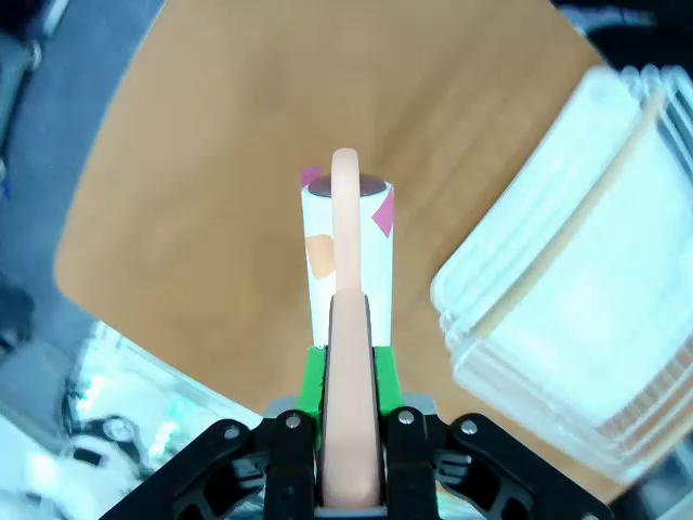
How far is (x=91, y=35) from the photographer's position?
1.016 metres

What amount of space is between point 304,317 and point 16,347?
6.822ft

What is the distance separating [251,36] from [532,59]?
0.891ft

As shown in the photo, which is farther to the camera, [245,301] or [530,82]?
[245,301]

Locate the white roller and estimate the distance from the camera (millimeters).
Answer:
(375, 271), 185 millimeters

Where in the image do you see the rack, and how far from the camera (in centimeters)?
(585, 294), 41.3 centimeters

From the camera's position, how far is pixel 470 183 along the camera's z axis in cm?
37.3

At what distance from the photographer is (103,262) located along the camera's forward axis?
401mm

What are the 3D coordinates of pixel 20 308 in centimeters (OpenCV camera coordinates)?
(-160.8, 20.8, 145.3)

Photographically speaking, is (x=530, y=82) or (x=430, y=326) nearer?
(x=530, y=82)

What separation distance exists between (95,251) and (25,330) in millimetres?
1773

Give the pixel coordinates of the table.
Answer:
(217,164)

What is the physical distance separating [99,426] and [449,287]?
53.8cm

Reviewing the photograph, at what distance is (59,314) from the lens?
4.815 feet

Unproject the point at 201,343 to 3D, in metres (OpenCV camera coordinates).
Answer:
(-0.173, 0.093, 0.444)

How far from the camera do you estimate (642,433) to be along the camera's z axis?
0.540 meters

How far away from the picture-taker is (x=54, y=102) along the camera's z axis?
110.2 cm

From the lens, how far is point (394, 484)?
86 mm

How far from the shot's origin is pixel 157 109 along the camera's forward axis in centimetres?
33.8

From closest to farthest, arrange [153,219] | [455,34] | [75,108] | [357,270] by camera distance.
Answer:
[357,270] → [455,34] → [153,219] → [75,108]
